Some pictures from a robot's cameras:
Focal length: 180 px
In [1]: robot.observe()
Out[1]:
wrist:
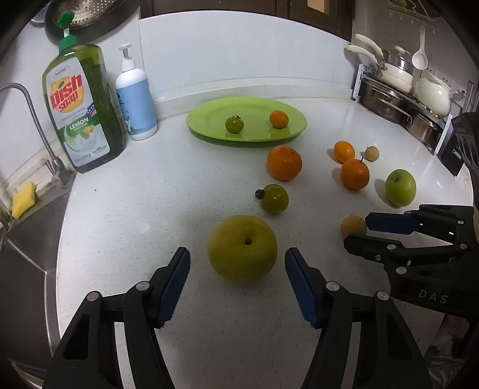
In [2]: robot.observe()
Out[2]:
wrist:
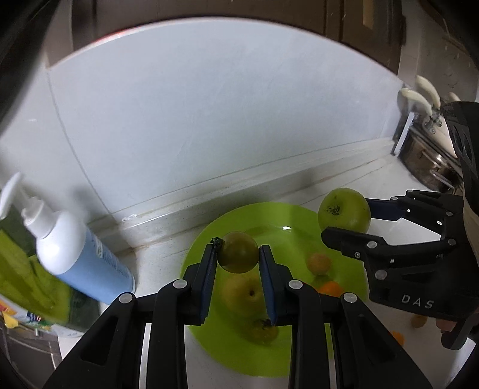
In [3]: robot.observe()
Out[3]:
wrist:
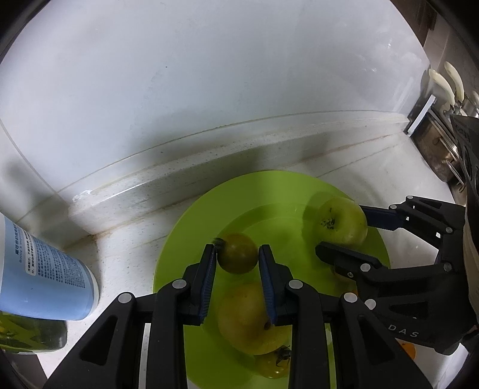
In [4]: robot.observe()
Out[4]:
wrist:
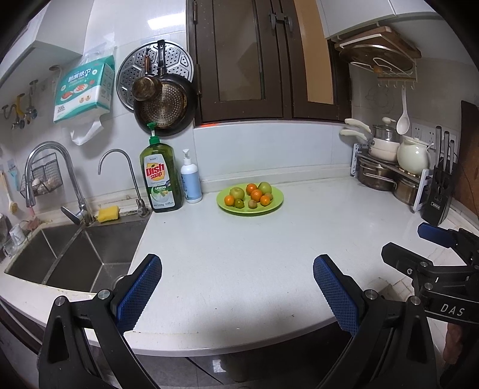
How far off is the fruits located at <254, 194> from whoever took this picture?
about 58.2 cm
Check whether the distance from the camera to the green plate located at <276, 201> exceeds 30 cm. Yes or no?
yes
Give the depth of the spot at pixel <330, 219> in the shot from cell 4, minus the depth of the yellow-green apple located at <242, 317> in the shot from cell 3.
39.8 cm
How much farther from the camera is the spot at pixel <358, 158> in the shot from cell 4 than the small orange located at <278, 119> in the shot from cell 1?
44.0 cm
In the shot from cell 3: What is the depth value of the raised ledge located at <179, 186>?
about 15.8 cm
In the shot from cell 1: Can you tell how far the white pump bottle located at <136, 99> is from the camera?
about 23.6 cm
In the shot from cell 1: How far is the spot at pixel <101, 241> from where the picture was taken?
about 15.6 cm
